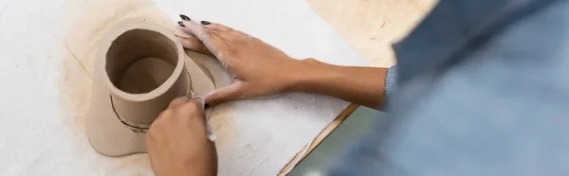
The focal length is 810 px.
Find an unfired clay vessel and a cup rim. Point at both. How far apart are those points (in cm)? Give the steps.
Unfired clay vessel: at (142, 83), depth ≈ 109.9 cm
Cup rim: at (141, 26), depth ≈ 100.8 cm
Offset across the image ≈ 7.1 cm
Depth offset = 109.9 - 100.8 = 9.1 cm
Total distance = √(offset across the image² + depth offset²) = √(7.1² + 9.1²) = 11.5 cm
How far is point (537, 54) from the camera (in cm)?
63.9
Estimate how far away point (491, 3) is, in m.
0.66
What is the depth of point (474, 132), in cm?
65.2
